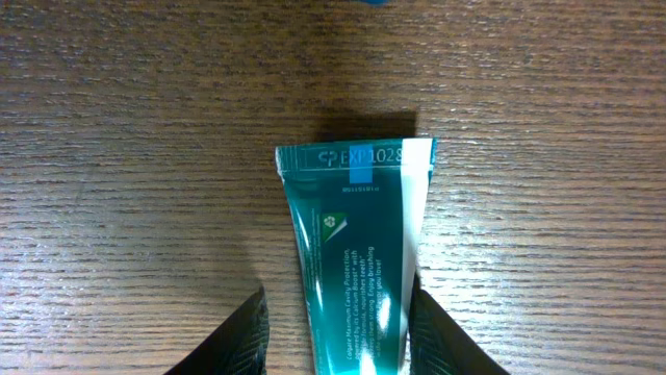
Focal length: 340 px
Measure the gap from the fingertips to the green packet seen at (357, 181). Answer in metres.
0.042
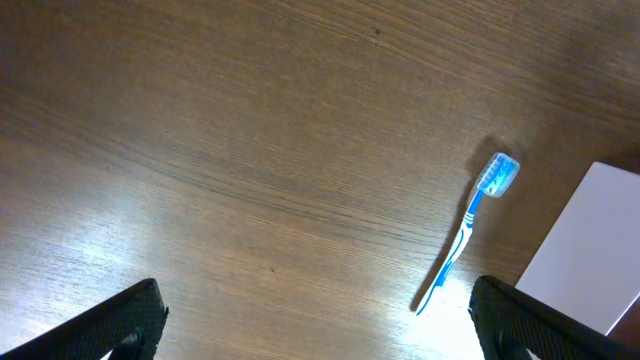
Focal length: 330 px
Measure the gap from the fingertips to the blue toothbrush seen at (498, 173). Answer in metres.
0.241
